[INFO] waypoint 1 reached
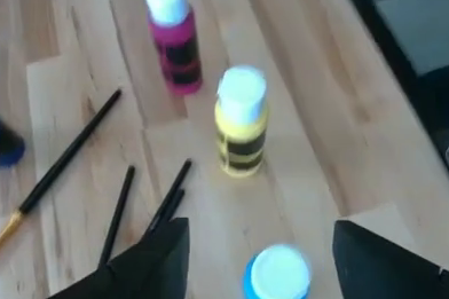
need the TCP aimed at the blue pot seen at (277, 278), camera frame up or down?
down
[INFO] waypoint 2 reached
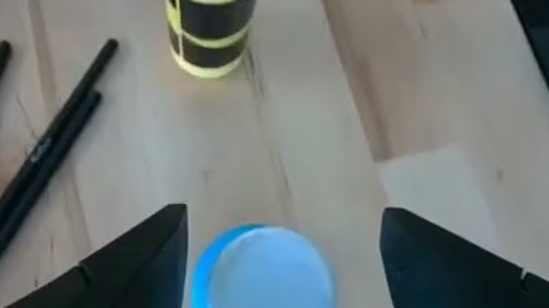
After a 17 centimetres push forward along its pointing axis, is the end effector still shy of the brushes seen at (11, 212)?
no
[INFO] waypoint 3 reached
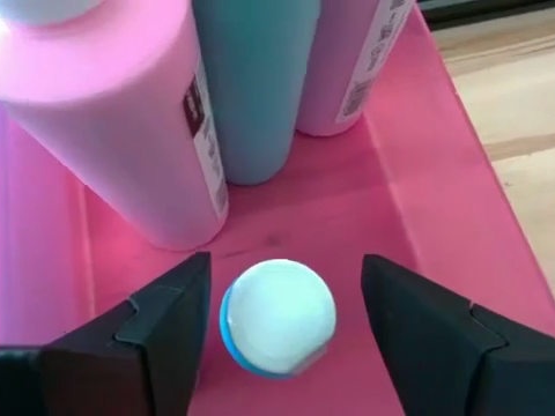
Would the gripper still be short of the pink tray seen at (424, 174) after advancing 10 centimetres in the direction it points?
no
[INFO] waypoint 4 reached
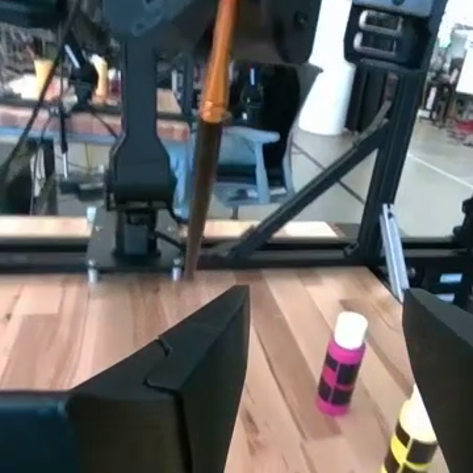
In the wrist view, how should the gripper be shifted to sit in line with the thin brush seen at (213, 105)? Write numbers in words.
three centimetres to the left and five centimetres up
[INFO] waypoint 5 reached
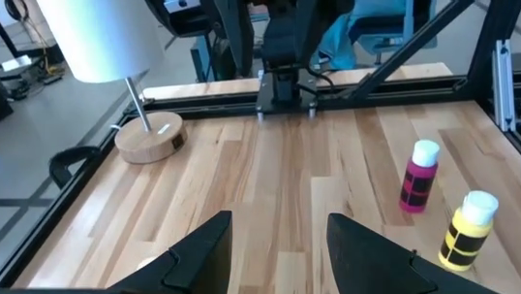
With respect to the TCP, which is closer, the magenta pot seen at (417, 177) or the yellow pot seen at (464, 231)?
the yellow pot
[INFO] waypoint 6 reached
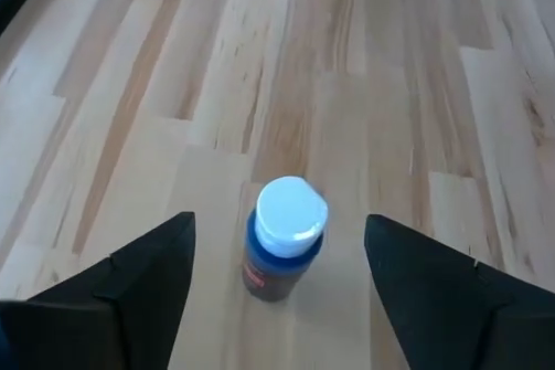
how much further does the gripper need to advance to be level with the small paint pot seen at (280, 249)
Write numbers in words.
two centimetres
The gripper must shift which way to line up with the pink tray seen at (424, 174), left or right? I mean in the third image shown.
right
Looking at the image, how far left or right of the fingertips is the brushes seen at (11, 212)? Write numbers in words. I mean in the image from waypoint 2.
ten centimetres to the left
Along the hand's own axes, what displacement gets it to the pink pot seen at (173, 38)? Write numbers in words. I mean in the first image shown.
five centimetres to the left, six centimetres up and eighteen centimetres forward
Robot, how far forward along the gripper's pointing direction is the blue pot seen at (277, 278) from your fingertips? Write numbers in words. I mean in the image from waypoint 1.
five centimetres
